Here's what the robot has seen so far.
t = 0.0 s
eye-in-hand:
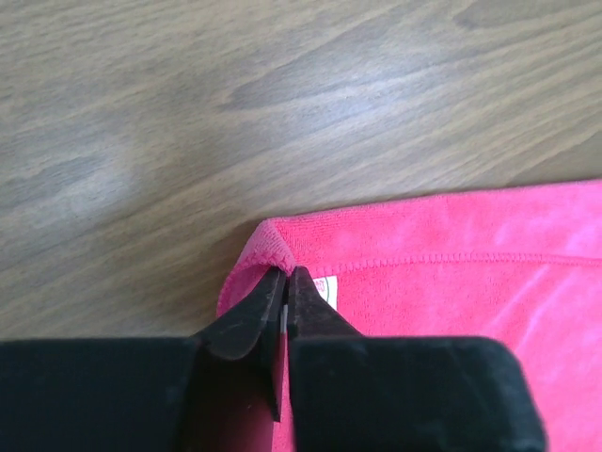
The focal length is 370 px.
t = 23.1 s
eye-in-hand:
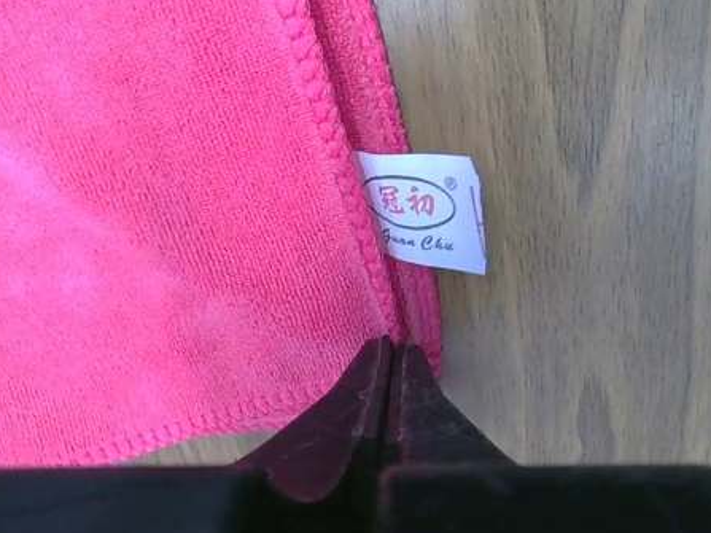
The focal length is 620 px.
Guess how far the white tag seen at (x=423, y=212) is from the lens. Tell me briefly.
It's about 13.2 cm away.
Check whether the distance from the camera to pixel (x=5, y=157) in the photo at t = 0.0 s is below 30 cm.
yes
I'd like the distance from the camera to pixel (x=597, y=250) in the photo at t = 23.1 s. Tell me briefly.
Close to 13.4 cm.
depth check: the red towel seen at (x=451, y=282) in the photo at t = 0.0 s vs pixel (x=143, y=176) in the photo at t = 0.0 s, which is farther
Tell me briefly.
I think the red towel seen at (x=451, y=282) in the photo at t = 0.0 s.
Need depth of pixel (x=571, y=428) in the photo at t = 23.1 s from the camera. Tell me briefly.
About 15.9 cm.
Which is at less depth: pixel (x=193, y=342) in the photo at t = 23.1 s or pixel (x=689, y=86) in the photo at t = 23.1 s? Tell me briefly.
Closer: pixel (x=689, y=86) in the photo at t = 23.1 s
